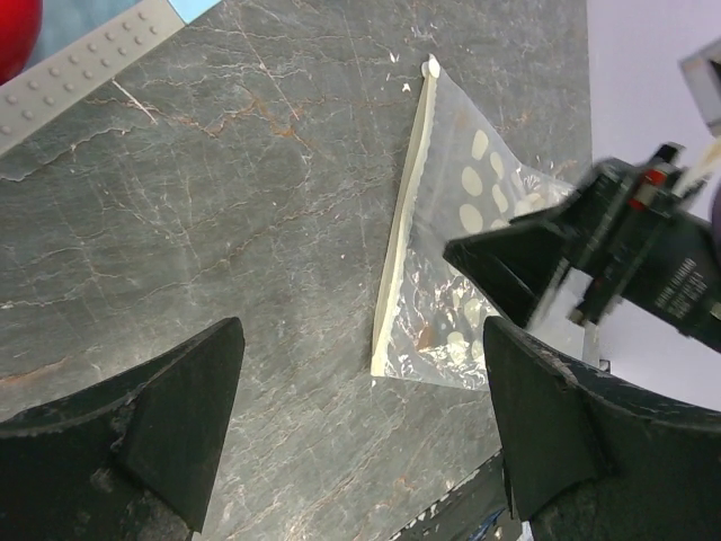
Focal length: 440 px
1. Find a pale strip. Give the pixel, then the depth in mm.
(401, 236), 344 mm
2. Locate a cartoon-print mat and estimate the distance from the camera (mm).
There isn't a cartoon-print mat in this view.
